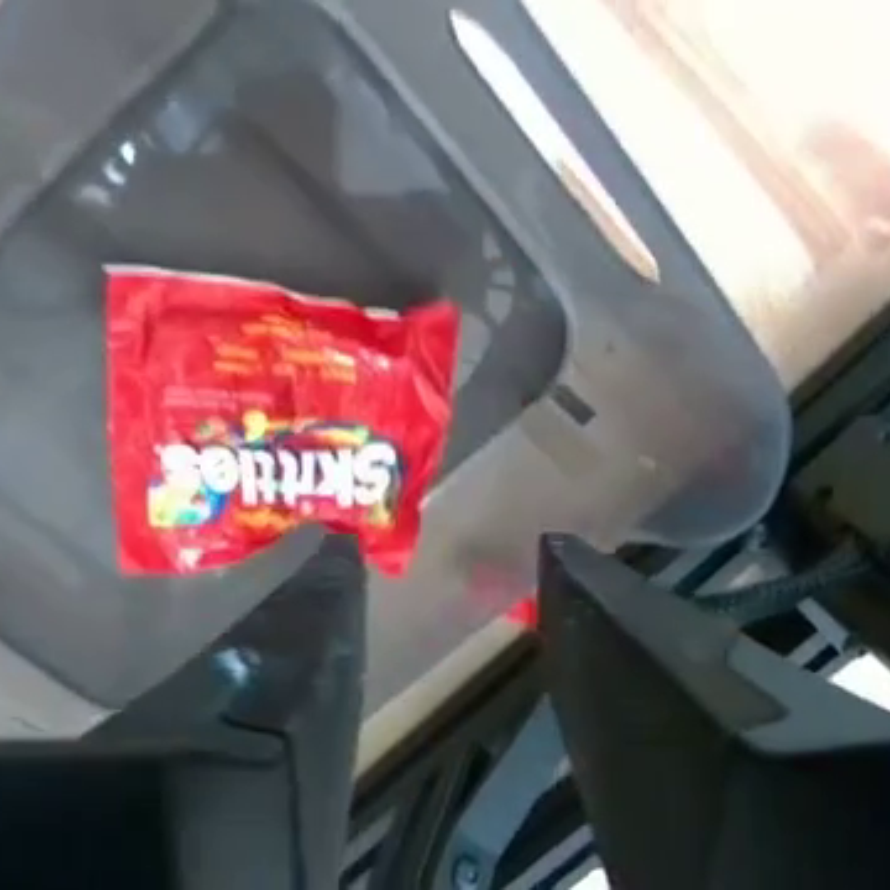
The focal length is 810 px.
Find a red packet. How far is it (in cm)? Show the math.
Location: (280, 386)
Endpoints: (111, 419), (449, 423)
Apparent size = sqrt((449 - 111)**2 + (423 - 419)**2) = 338 px
True size ~ 7.9 cm
Distance from the camera = focal length * true size / apparent size = 810 * 7.9 / 338 = 18.9 cm
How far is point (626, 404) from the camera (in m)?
0.22
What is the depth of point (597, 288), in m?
0.20
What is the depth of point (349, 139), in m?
0.19
